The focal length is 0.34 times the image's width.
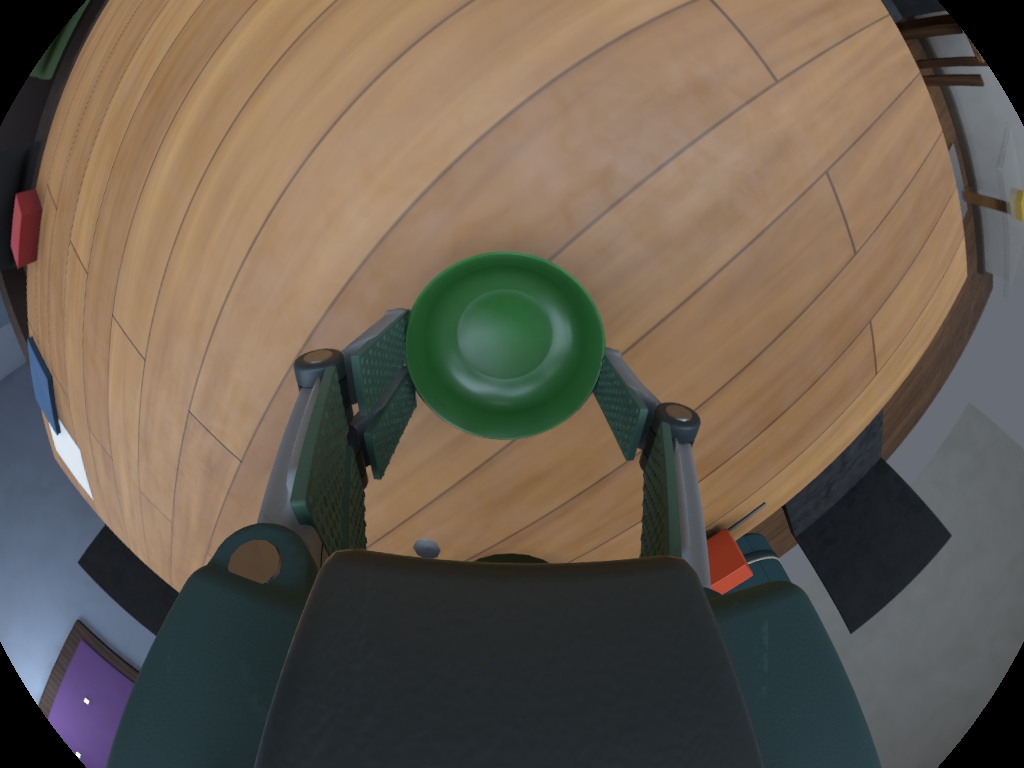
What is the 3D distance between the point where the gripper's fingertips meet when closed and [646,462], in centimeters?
8.2

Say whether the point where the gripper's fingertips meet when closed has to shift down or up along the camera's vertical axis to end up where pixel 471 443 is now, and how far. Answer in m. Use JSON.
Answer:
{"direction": "down", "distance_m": 0.053}

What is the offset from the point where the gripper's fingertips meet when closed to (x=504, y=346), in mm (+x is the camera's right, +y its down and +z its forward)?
(0, -20, 32)

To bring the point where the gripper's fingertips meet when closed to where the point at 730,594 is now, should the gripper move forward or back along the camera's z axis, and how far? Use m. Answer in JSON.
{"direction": "back", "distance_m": 0.135}

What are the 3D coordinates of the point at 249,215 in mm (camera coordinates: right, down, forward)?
(-203, -130, 190)

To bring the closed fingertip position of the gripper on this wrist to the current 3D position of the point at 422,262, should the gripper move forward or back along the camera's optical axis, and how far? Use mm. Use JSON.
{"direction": "forward", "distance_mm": 42}

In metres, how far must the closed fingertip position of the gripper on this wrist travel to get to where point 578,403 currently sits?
0.046

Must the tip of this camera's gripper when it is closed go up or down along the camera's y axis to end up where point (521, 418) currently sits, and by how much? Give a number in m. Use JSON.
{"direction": "down", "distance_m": 0.024}

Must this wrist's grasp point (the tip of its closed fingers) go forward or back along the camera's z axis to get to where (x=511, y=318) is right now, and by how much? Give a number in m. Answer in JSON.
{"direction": "forward", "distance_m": 0.024}

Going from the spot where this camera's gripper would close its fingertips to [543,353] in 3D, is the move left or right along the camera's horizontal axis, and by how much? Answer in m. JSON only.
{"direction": "right", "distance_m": 0.024}

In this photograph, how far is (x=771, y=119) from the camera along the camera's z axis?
158 millimetres

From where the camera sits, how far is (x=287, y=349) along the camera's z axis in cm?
24.3

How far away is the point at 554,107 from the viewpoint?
17.1cm

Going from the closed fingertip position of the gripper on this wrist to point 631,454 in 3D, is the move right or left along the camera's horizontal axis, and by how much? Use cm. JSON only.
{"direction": "right", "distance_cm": 5.5}

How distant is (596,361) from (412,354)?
0.324 feet

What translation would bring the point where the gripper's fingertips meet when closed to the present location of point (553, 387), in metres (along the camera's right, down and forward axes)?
(0.030, 0.005, 0.035)

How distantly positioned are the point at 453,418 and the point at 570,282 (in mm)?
100

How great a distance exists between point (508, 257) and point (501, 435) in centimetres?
10.0

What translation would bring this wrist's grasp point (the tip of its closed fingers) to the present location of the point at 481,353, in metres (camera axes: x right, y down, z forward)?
(-0.014, -0.016, 0.034)

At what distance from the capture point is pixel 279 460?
0.234ft
